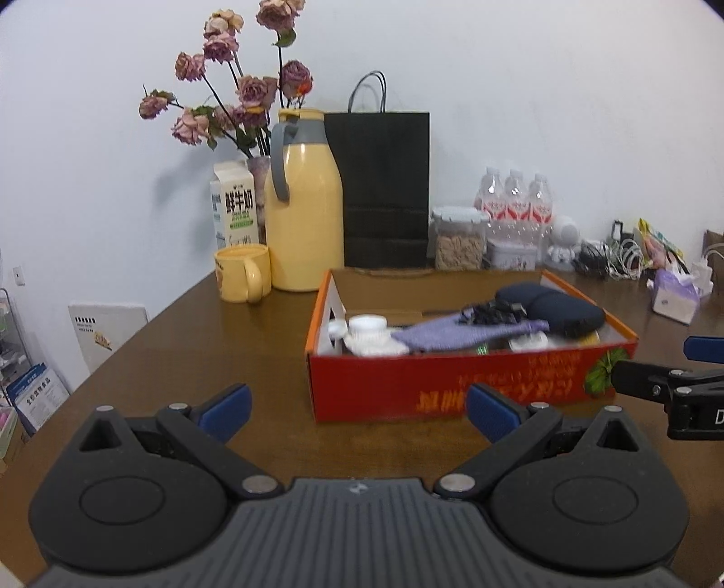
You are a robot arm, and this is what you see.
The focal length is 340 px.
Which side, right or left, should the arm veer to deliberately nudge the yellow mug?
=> left
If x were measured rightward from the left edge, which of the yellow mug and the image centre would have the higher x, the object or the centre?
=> the centre
